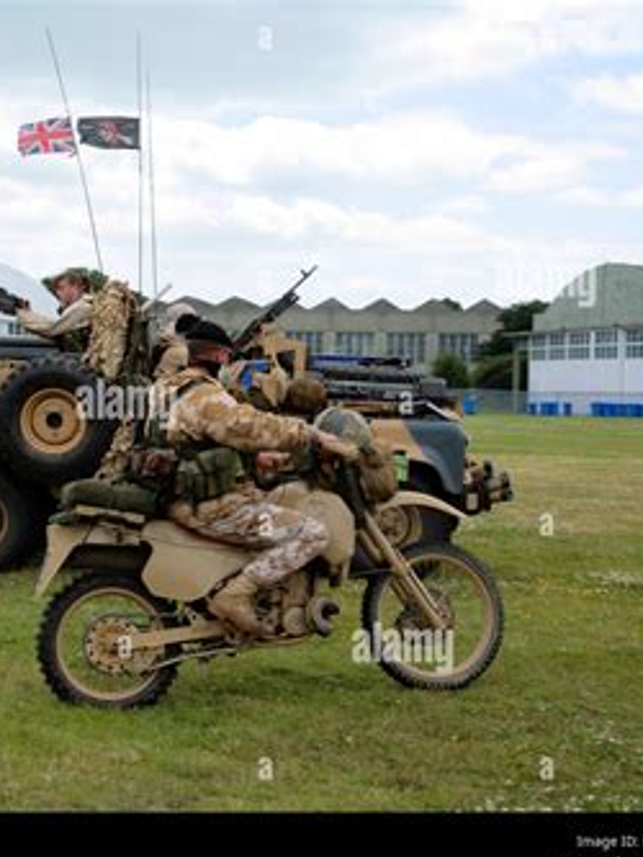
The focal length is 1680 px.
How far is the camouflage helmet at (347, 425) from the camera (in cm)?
875.8
